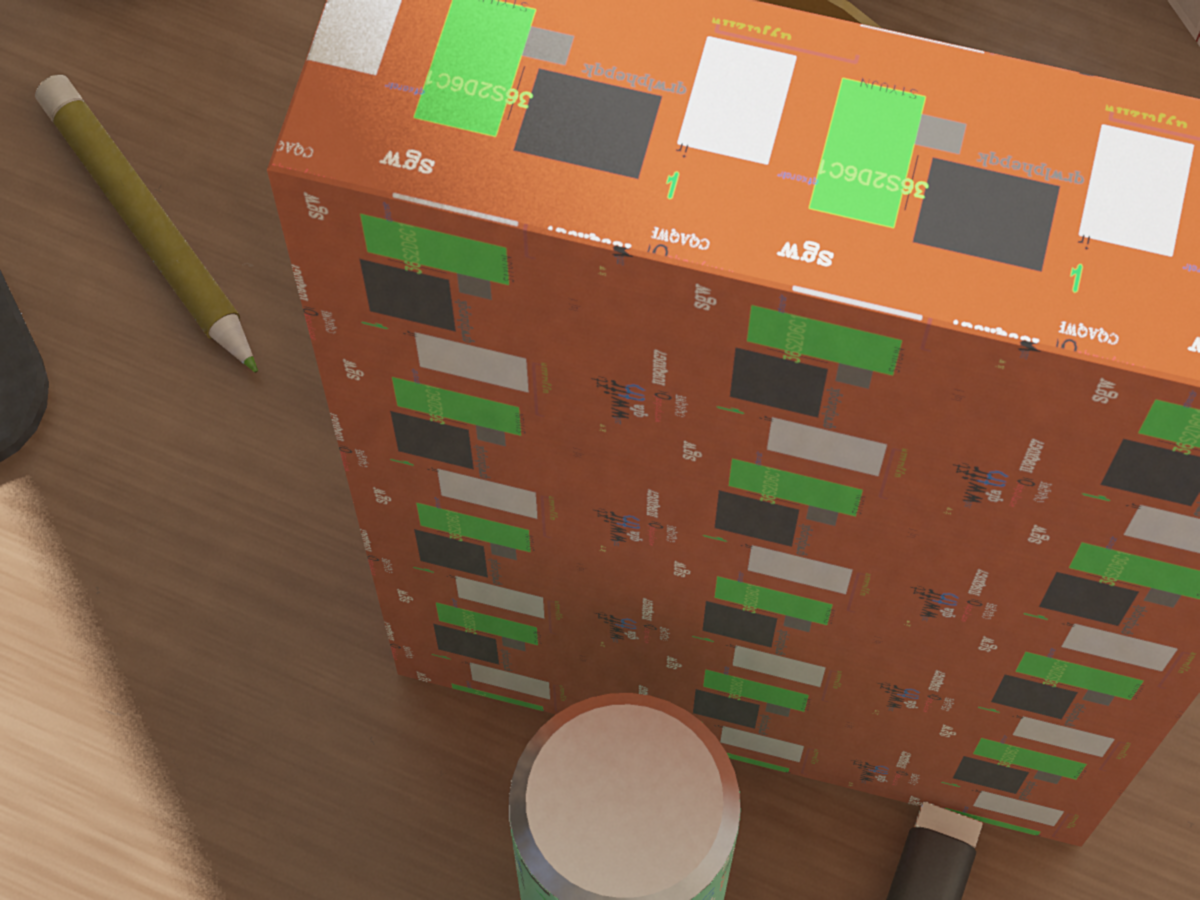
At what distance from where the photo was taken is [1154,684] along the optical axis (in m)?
0.562

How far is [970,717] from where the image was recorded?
2.028 ft

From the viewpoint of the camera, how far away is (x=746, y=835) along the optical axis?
0.700 metres

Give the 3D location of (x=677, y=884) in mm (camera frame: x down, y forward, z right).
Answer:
(98, 560, 17)

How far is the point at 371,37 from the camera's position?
448 mm

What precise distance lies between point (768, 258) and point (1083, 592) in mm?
132

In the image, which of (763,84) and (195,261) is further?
(195,261)

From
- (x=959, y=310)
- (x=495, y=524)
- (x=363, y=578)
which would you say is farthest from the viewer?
(x=363, y=578)

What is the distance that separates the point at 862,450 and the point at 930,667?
0.122 meters

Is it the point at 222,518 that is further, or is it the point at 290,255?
the point at 222,518

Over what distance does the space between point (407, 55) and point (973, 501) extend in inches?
5.63

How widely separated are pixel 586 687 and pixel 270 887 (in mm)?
106

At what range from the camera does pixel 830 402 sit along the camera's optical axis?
468mm

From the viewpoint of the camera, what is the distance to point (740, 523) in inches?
21.14

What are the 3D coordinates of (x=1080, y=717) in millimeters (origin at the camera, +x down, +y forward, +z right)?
(64, 596, 115)

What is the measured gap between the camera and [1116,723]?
59.4 cm

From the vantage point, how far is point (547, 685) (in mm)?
688
